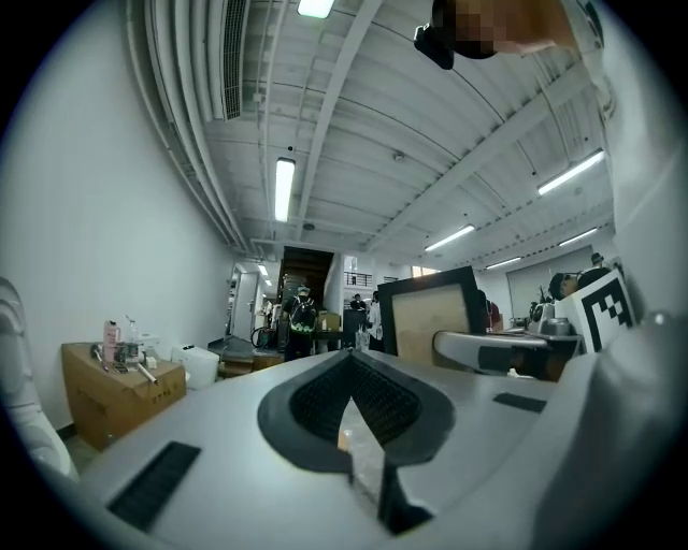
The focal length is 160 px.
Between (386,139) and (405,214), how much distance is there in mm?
1342

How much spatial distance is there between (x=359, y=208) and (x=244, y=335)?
4377 mm

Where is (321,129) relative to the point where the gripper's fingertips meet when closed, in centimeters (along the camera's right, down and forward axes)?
(-24.3, -137.8, 109.2)

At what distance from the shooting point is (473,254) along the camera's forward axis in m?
4.113

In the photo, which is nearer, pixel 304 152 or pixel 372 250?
pixel 304 152

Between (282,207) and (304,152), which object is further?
(282,207)

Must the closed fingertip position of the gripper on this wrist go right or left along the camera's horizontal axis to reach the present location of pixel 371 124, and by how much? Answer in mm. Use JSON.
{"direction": "right", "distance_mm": 225}

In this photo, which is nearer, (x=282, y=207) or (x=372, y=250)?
(x=282, y=207)

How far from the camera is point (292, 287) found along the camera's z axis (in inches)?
131.45

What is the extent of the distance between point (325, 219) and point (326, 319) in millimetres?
1955

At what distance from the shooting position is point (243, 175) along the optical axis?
5.899 feet

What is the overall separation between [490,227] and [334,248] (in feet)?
11.294

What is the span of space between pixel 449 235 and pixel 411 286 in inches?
127.06

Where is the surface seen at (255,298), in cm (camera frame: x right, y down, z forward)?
(-263.1, 72.2, 426.1)

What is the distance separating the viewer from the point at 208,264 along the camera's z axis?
2364 millimetres

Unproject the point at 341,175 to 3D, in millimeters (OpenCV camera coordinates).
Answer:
(-80, -1272, 1937)

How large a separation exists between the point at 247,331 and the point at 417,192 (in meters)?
5.067

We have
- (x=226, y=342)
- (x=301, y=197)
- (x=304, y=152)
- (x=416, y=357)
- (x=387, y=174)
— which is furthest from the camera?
(x=226, y=342)

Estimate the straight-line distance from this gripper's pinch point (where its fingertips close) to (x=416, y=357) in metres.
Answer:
0.091

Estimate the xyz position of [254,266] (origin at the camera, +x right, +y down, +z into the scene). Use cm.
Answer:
(-295.8, -19.0, 475.4)

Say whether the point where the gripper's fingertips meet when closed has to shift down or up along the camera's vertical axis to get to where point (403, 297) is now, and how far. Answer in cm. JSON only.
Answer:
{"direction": "up", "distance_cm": 2.6}

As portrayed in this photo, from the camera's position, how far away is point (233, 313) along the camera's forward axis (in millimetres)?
4101

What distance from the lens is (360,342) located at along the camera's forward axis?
3047 mm

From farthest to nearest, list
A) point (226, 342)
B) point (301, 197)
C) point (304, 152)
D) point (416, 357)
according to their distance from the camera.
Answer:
point (226, 342) > point (301, 197) > point (304, 152) > point (416, 357)

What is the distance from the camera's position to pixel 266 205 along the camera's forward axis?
2.467 m

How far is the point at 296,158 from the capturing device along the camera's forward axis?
65.06 inches

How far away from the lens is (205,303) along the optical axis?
7.725 feet
